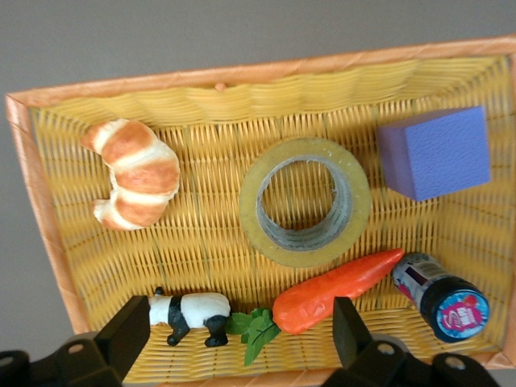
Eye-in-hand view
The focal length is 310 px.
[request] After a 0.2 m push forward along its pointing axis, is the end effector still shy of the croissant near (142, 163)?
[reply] No
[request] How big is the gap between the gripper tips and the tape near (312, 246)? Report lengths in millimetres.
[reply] The fingertips are 126 mm from the tape near (312, 246).
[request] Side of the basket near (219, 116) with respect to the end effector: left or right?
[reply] Looks like left.
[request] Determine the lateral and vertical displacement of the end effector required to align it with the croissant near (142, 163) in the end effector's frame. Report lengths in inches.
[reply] The sideways and vertical offset from the gripper's axis to the croissant near (142, 163) is 3.4 in left and 3.2 in up.
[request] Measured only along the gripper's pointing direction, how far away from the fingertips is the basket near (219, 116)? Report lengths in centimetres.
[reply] It's 13.0 cm.
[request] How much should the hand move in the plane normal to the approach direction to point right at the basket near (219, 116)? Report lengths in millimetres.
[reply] To center the basket near (219, 116) on the tool axis, the gripper moves 27 mm left and 124 mm up.
